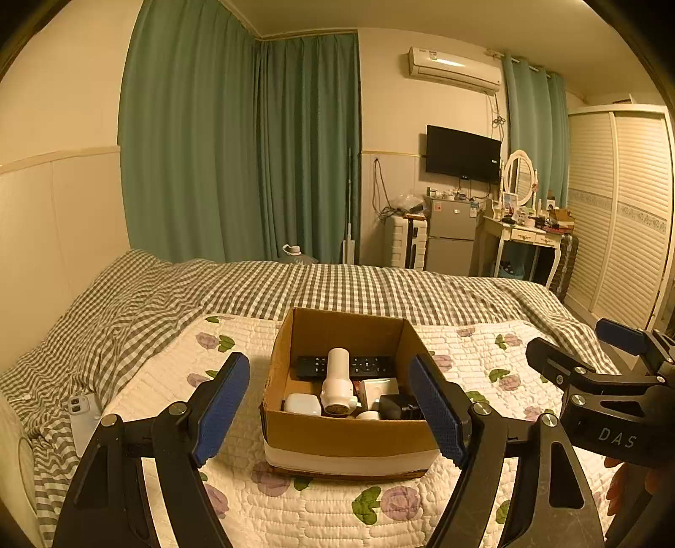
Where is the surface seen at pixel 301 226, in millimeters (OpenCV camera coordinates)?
(-238, -582, 2378)

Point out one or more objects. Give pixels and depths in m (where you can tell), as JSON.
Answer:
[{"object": "white floral quilt", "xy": [320, 506], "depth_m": 0.196}, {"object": "white case", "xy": [302, 403], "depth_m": 0.314}, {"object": "white wardrobe", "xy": [624, 210]}, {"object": "black adapter", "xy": [396, 406], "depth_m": 0.268}, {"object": "small fridge", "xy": [449, 235], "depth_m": 1.839}, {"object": "dressing table", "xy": [527, 235], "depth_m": 1.620}]

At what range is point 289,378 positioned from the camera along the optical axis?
0.388m

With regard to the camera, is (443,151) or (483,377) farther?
(443,151)

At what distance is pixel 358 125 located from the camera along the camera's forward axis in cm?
192.5

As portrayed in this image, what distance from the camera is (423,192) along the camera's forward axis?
2058 millimetres

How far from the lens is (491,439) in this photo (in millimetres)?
60

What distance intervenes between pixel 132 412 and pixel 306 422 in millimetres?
219

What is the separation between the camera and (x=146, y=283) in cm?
62.4

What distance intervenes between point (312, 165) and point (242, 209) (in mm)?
755

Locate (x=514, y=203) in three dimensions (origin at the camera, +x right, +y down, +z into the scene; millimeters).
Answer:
(1680, -763, 1792)

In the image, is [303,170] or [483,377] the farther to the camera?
[303,170]

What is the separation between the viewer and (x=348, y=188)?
2220 mm

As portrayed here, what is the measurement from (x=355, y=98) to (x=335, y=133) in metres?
0.383

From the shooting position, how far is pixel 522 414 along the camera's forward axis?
11.55 inches

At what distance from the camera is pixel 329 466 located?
210 millimetres

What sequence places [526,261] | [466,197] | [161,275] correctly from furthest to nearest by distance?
[526,261], [466,197], [161,275]

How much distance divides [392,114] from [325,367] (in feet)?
7.381
